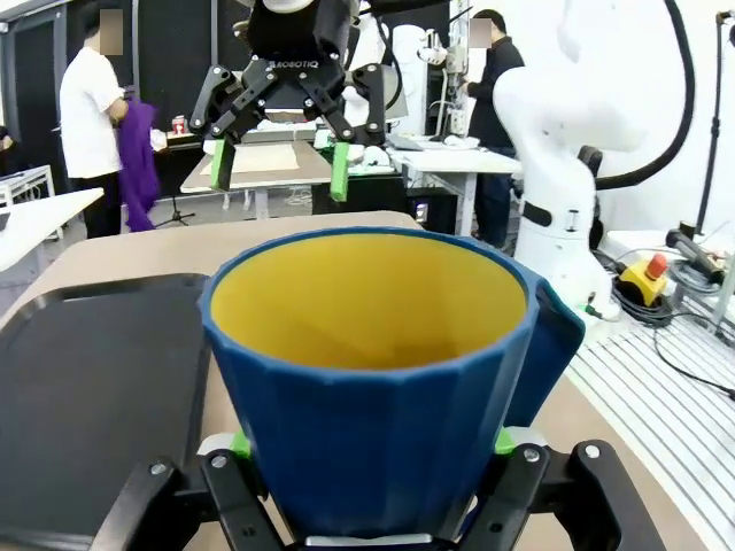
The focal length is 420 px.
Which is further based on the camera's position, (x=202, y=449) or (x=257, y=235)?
(x=257, y=235)

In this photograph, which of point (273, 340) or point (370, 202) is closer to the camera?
point (273, 340)

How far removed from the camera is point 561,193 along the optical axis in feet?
1.777

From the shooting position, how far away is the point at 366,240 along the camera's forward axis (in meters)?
0.129

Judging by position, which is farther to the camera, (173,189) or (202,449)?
(173,189)

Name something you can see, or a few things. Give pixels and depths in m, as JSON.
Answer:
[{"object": "tray", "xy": [92, 389], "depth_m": 0.281}, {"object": "mug", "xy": [368, 379], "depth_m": 0.062}]

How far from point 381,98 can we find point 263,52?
96 millimetres

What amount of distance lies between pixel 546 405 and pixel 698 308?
665mm

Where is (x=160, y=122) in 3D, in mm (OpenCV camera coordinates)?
(-2281, -1776, 3967)

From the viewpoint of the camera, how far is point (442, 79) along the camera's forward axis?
127.92 inches

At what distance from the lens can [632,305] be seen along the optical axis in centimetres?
65.8

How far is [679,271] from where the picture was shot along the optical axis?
0.698m

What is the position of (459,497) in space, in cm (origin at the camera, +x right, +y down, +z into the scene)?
(2.3, 5.2, 9.1)

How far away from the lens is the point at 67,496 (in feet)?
0.616

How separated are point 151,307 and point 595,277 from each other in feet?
2.121

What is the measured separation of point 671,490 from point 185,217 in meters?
4.057

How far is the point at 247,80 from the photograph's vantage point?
11.39 inches

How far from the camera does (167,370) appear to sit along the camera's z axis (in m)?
0.312
